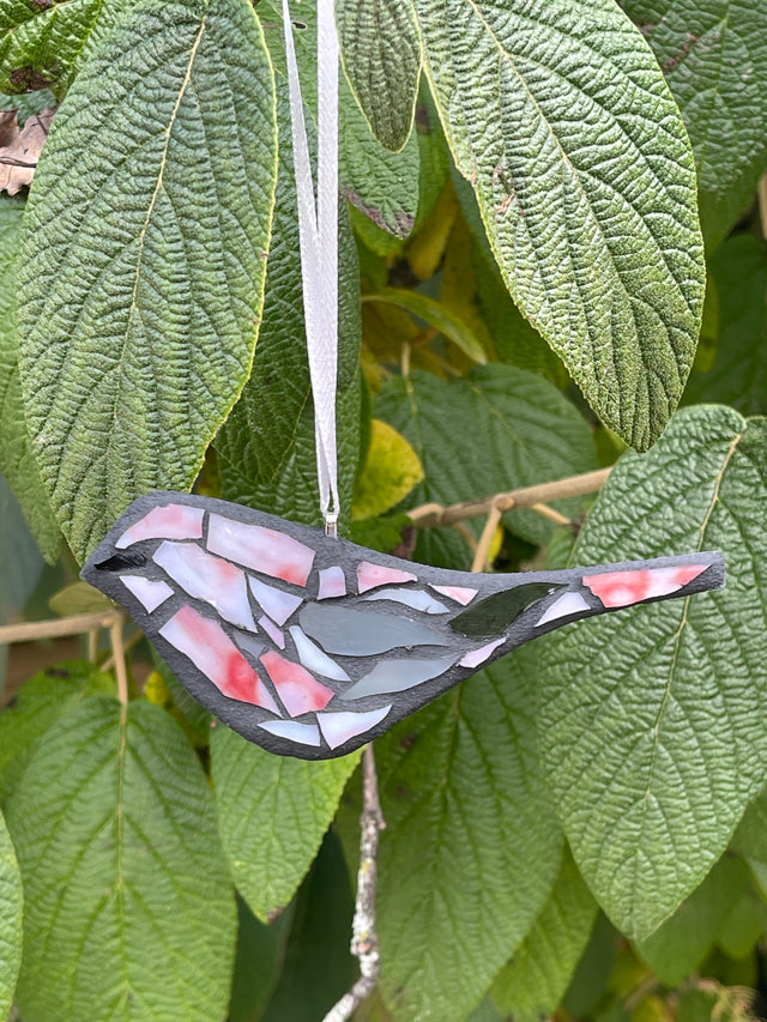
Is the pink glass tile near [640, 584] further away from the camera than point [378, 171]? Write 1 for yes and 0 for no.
0
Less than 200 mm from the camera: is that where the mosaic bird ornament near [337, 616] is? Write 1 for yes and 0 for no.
0
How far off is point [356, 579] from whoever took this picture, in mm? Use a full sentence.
The camera is separated from point [356, 579] by 346 mm.
